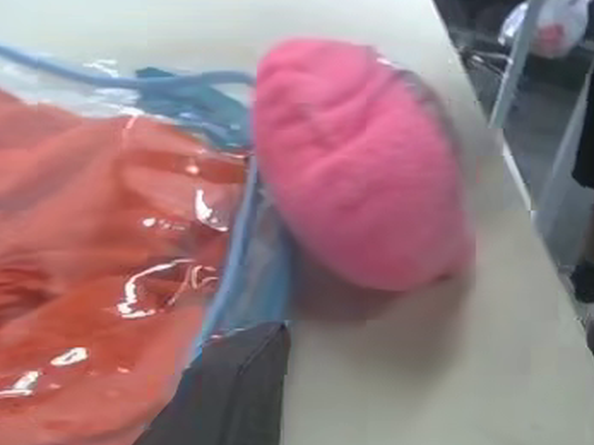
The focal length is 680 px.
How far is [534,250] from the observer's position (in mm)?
289

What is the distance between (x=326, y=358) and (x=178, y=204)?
0.069 meters

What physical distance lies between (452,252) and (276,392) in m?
0.147

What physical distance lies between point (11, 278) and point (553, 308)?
189mm

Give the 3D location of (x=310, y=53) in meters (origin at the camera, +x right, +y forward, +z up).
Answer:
(0.005, 0.233, 0.056)

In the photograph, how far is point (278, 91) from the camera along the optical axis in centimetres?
22.3

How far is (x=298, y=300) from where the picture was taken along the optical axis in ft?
0.791

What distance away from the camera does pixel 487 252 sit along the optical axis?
28.3cm

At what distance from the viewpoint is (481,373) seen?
0.218m

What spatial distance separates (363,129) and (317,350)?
0.237ft

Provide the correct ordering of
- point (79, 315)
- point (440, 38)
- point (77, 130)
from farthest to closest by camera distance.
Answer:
point (440, 38), point (77, 130), point (79, 315)

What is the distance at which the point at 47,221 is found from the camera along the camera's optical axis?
210 millimetres

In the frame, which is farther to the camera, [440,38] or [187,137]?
[440,38]

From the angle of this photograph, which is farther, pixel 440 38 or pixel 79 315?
pixel 440 38

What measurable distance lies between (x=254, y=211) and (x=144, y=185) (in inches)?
1.46

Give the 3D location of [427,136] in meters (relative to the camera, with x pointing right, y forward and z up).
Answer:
(0.040, 0.211, 0.027)

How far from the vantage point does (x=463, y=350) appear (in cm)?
22.7

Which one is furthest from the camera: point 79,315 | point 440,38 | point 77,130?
point 440,38

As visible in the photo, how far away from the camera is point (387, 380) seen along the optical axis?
21.1 centimetres

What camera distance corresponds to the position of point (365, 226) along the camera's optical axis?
204 mm

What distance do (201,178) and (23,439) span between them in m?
0.118

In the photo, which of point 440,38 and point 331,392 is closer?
point 331,392

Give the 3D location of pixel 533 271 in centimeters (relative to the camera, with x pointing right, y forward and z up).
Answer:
(9.9, 27.6, -2.0)
